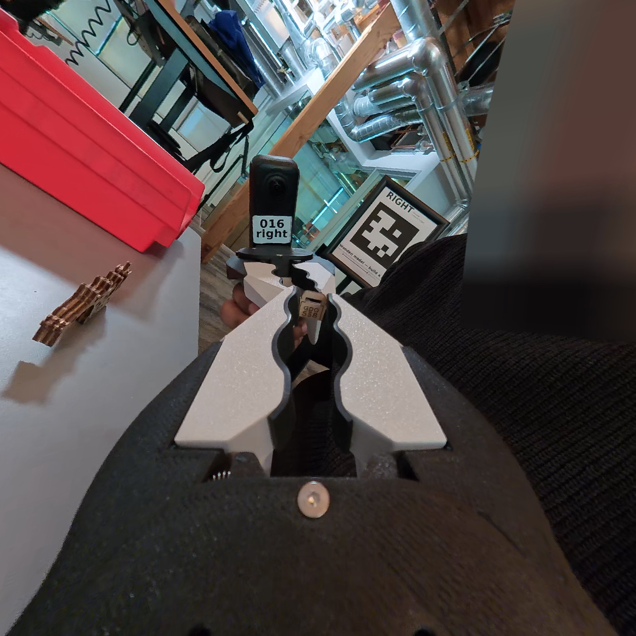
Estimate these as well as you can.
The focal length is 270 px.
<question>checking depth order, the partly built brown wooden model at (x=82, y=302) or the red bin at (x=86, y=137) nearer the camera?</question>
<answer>The partly built brown wooden model.</answer>
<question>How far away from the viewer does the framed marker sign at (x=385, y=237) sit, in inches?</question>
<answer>32.6 in.</answer>
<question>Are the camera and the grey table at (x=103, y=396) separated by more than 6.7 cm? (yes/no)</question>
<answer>Yes.</answer>
